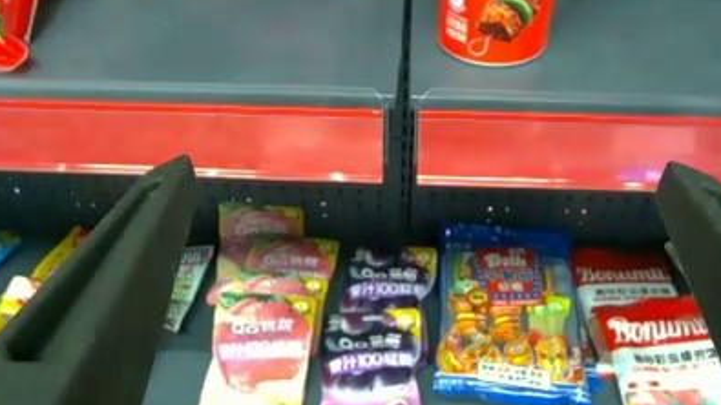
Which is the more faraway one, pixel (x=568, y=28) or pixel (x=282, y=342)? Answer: Pixel (x=282, y=342)
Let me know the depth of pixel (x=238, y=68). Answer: 33.6 centimetres
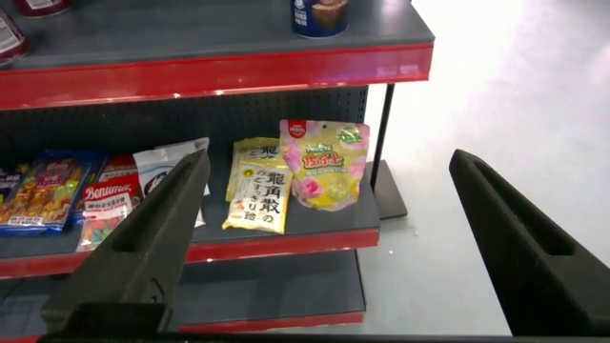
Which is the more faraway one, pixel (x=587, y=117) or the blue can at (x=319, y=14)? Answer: Pixel (x=587, y=117)
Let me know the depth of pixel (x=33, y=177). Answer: 74.0 centimetres
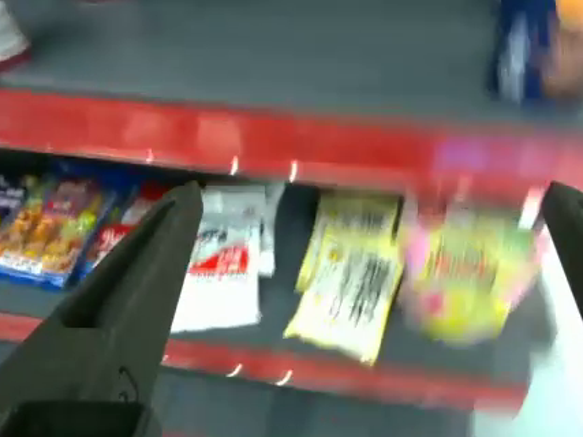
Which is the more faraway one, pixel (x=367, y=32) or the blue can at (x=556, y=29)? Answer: Pixel (x=367, y=32)
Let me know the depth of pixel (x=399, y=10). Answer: 37.1 centimetres
